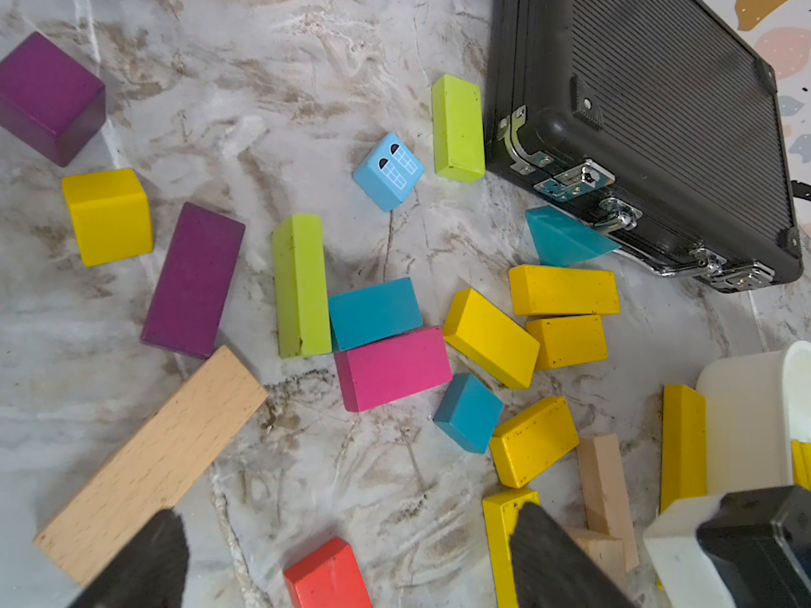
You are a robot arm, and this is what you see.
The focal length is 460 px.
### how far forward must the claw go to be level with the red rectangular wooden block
52 mm

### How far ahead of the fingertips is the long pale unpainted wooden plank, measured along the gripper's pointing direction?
63 mm

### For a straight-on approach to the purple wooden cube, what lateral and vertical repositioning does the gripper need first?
114 mm left, 64 mm up

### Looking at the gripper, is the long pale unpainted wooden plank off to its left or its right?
left

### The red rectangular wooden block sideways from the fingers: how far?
7 mm left

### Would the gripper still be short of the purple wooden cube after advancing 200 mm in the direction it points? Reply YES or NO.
NO

